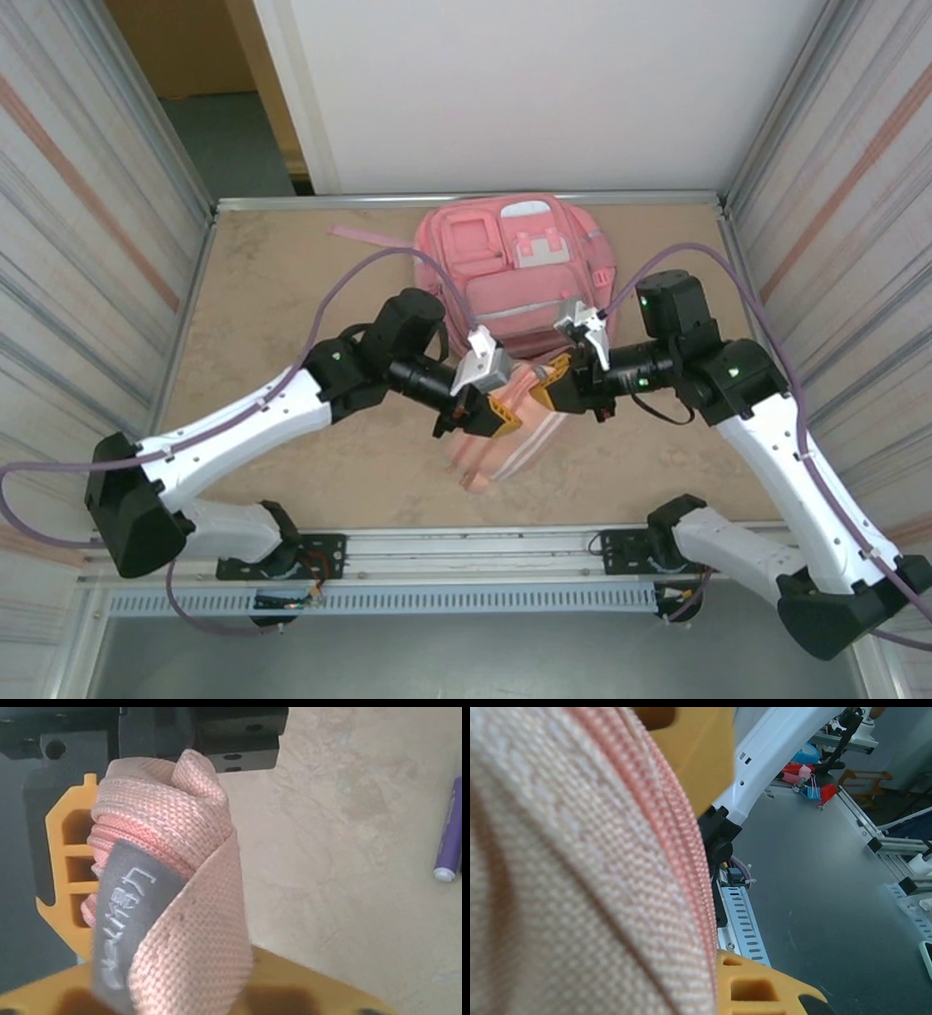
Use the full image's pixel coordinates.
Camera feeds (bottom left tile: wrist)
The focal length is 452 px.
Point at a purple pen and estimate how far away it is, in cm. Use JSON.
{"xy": [452, 828], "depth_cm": 37.8}
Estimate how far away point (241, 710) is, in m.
0.134
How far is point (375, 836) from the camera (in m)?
0.416
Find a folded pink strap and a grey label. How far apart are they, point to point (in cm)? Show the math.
Folded pink strap: at (177, 865), depth ≈ 6.5 cm
Grey label: at (121, 914), depth ≈ 6.3 cm
Offset in the image plane ≈ 1.0 cm
Depth offset = 6.5 − 6.3 = 0.2 cm
Total distance = √(offset in the image plane² + depth offset²) = √(1.0² + 0.2²) = 1.0 cm
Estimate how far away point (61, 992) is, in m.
0.068
